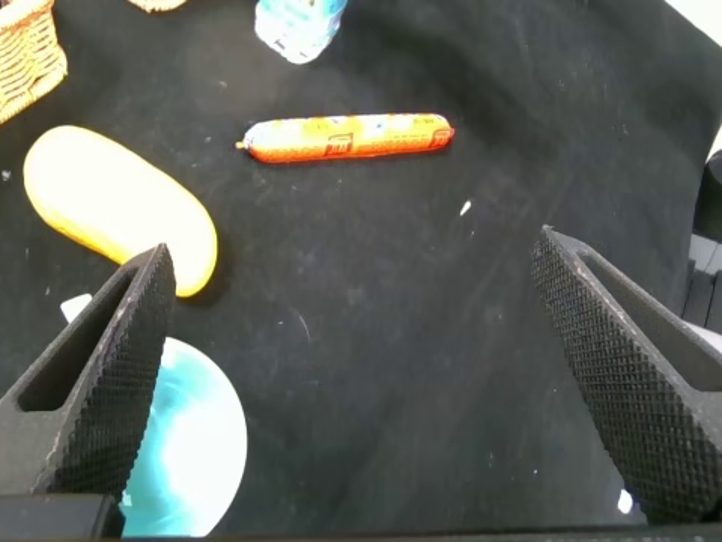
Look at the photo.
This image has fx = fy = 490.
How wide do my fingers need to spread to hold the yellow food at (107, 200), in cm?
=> 5.5cm
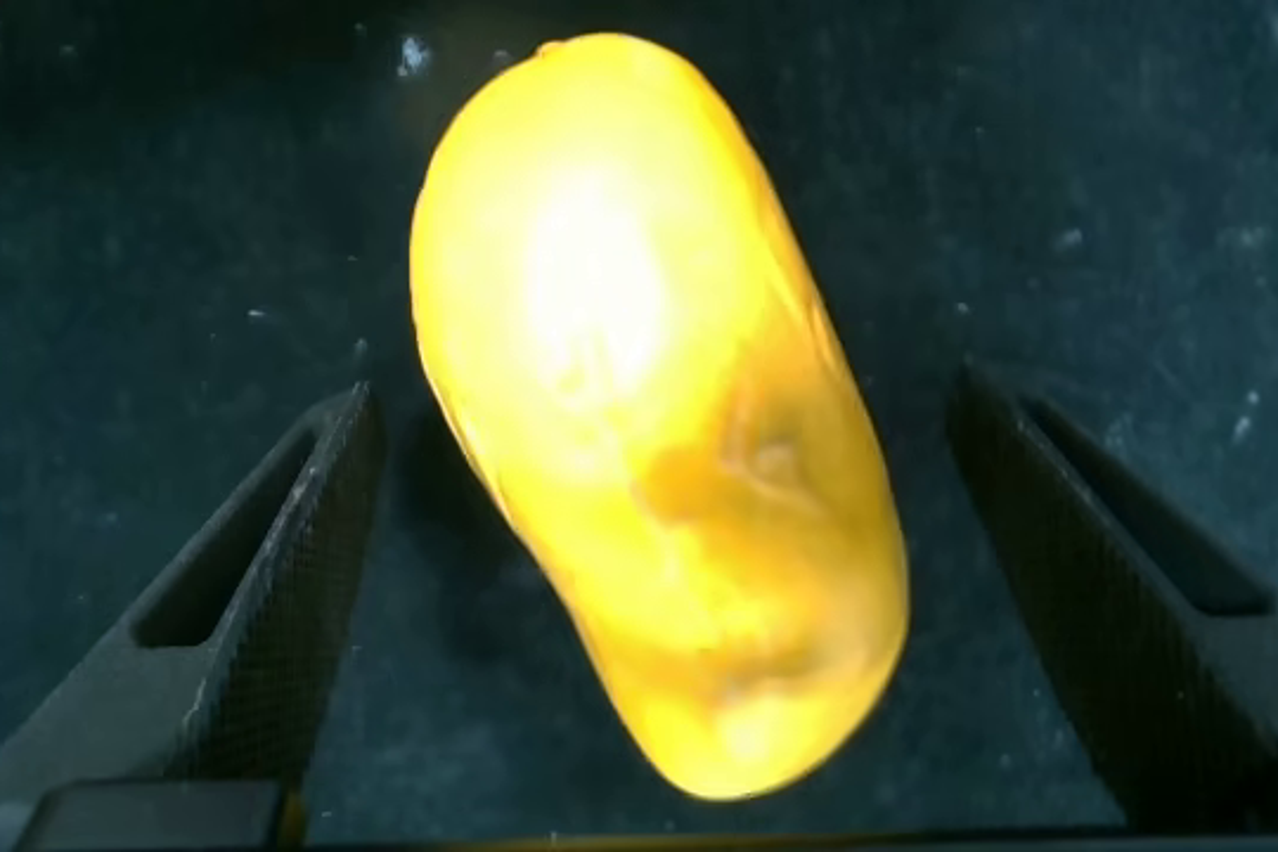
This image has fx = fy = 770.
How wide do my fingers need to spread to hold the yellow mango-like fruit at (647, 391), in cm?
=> 4.7cm
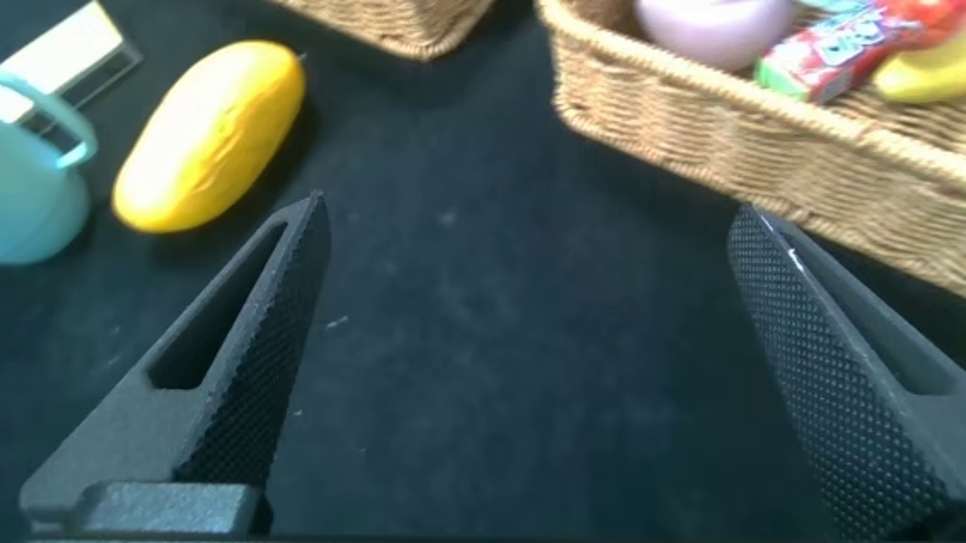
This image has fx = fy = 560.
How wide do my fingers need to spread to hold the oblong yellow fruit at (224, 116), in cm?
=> 5.9cm
